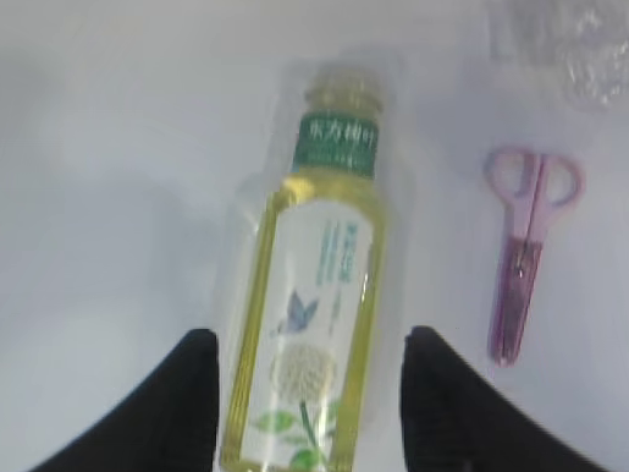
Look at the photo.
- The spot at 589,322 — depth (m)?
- approx. 0.332 m
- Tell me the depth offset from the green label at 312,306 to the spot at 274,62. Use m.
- approx. 0.075 m
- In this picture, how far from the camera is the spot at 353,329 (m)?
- approx. 0.264 m
